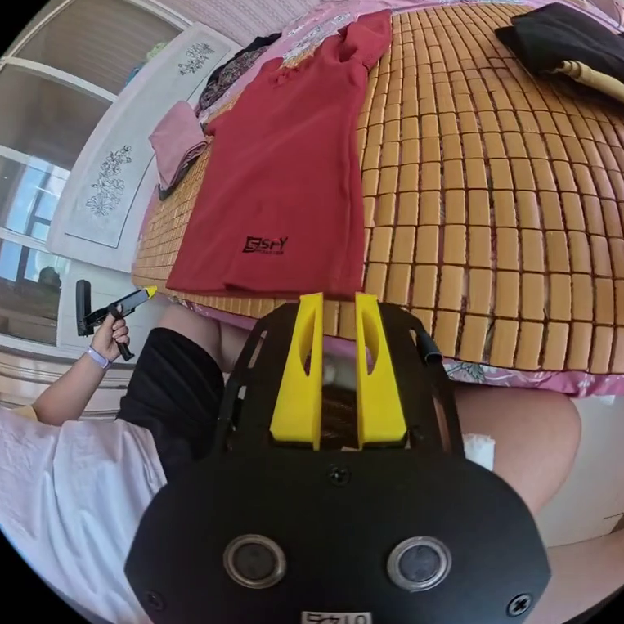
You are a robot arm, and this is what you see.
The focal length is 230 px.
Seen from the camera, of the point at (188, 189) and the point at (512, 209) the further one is the point at (188, 189).
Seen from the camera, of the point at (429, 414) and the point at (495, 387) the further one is the point at (495, 387).
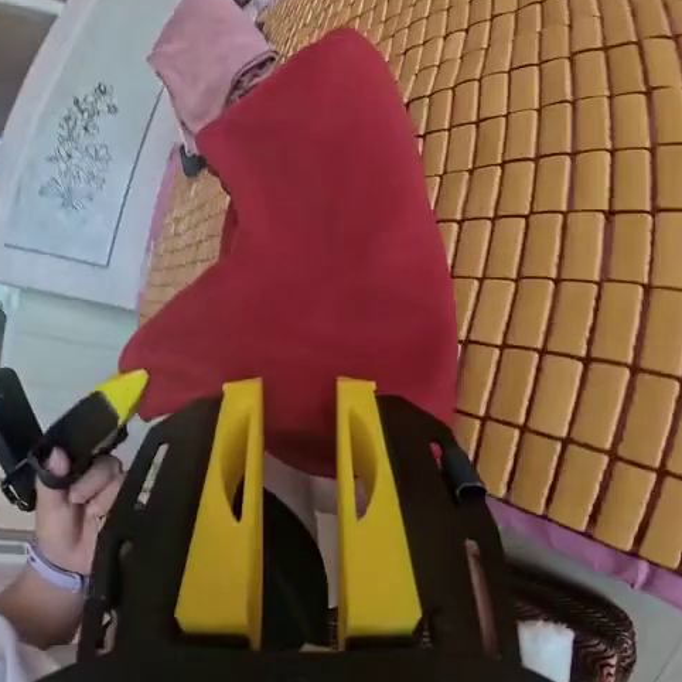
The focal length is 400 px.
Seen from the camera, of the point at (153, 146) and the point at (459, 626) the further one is the point at (153, 146).
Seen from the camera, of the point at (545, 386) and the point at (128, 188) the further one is the point at (128, 188).
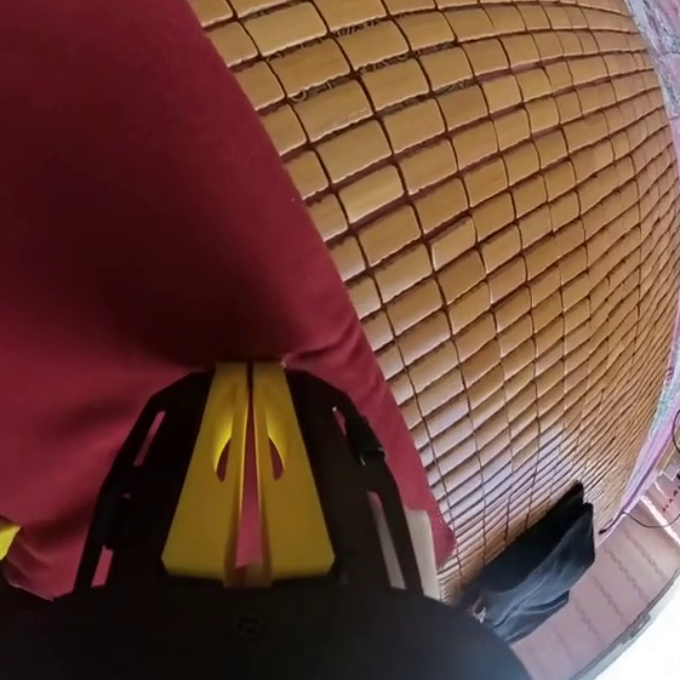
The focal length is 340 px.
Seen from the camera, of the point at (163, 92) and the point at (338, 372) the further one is the point at (338, 372).
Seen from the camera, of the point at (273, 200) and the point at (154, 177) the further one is the point at (273, 200).
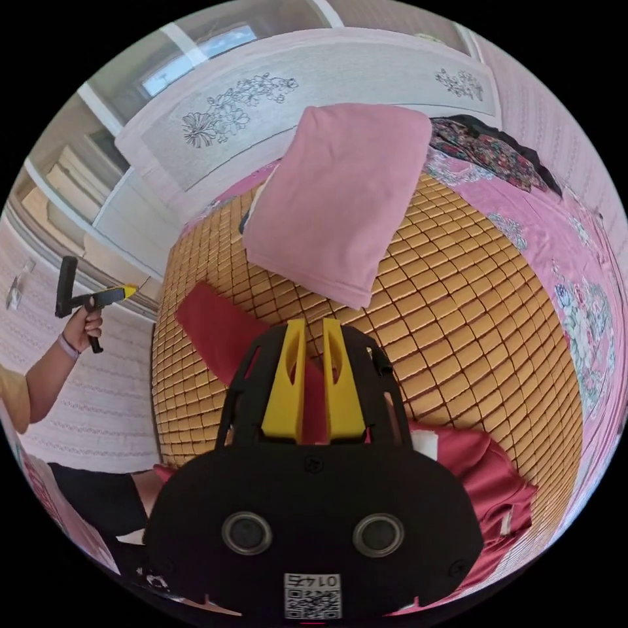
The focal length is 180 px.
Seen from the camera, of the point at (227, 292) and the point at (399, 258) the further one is the point at (227, 292).
